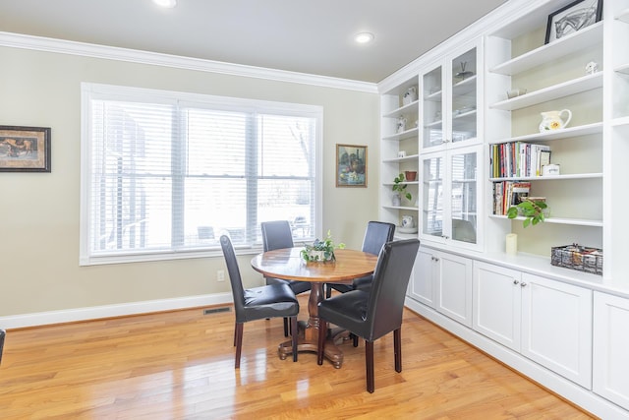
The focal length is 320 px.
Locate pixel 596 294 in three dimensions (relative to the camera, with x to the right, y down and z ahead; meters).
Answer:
(1.65, 0.50, 1.88)

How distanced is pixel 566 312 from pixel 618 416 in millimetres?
568

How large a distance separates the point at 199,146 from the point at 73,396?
2455mm

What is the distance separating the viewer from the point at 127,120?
131 inches

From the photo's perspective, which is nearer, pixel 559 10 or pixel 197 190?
pixel 559 10

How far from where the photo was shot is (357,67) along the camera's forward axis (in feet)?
12.0

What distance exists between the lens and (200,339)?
2844 millimetres

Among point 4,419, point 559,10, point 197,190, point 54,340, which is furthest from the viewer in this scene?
point 197,190

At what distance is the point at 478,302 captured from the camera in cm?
268

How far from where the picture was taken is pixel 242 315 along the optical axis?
2.33m

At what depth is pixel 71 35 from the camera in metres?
2.95

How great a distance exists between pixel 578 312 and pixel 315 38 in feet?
9.59

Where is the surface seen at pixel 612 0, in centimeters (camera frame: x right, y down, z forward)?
(179, -126, 192)

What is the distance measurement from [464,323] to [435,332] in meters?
0.31

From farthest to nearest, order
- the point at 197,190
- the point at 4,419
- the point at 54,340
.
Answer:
the point at 197,190 > the point at 54,340 > the point at 4,419

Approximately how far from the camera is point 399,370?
2.33 metres

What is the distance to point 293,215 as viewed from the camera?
400cm

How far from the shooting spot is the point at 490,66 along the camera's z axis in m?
2.72

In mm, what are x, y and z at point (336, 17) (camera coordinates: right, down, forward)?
(181, -1576, 2619)

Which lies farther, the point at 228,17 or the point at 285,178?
the point at 285,178

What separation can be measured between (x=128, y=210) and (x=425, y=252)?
3.14 m

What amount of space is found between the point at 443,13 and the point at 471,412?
2.88m

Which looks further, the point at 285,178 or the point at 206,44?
the point at 285,178
